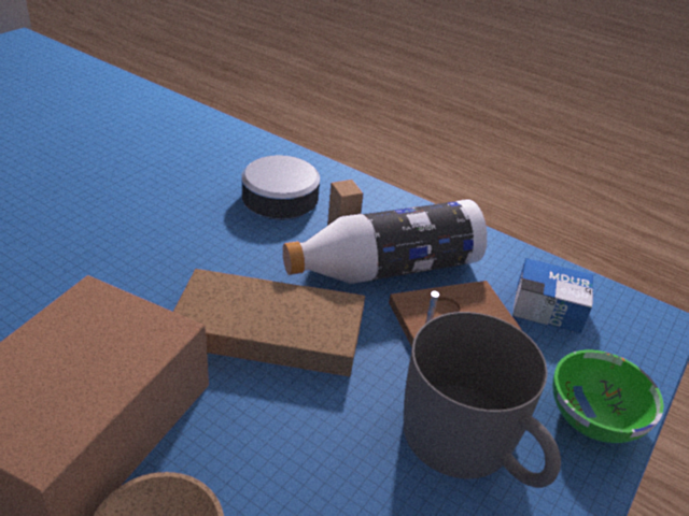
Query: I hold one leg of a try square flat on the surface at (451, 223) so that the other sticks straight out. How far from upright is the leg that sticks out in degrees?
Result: 30
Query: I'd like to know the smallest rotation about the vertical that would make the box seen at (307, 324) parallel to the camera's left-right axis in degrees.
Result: 8
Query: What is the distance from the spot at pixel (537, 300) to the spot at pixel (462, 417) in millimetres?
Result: 208
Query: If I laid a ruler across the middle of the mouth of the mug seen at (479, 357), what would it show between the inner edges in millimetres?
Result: 92
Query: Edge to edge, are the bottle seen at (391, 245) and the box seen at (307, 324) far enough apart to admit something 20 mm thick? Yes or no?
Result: no
